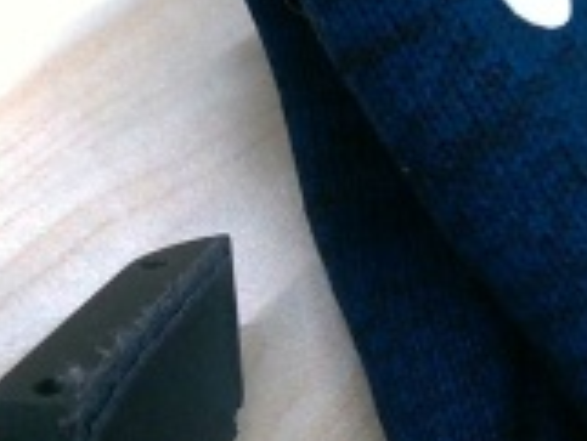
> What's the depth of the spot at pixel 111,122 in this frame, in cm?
~12.7 cm
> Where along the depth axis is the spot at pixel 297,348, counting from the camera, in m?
~0.111 m
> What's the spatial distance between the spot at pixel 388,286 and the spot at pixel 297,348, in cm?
~2.2 cm
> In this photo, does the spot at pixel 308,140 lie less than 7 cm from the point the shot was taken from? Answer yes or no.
No
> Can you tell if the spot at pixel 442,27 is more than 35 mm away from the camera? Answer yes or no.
Yes
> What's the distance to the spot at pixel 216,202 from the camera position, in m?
~0.122 m
